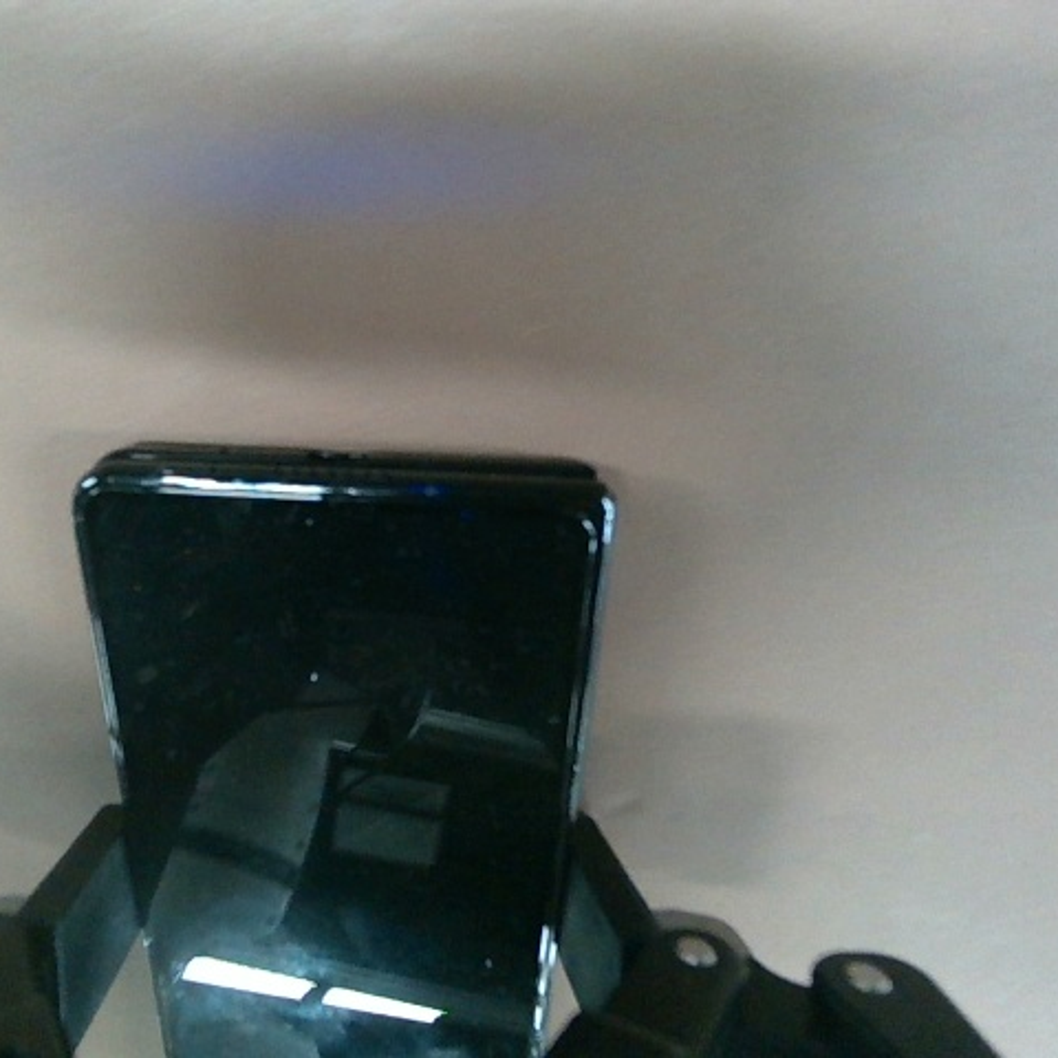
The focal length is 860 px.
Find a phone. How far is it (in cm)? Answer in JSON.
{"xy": [347, 638], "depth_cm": 11.9}
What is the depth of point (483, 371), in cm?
11.2
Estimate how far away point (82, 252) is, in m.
0.110
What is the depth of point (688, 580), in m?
0.124
